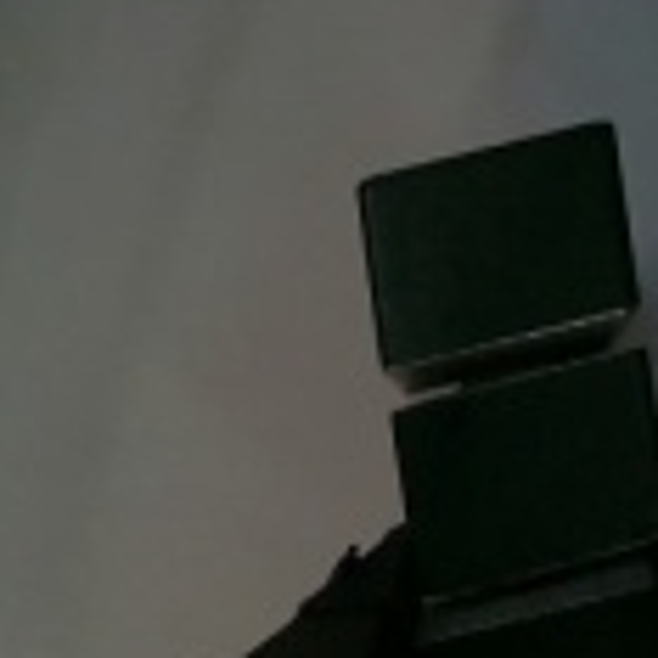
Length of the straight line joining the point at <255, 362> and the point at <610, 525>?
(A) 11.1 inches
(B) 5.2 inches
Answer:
B
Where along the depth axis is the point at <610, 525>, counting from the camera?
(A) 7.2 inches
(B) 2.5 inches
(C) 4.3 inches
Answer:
C
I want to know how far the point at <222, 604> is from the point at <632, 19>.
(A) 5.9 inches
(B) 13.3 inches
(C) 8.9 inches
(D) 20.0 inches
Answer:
A
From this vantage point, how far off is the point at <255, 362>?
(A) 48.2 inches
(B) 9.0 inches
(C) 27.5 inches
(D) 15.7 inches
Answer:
B
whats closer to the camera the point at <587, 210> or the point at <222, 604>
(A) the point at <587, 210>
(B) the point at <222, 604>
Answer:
A
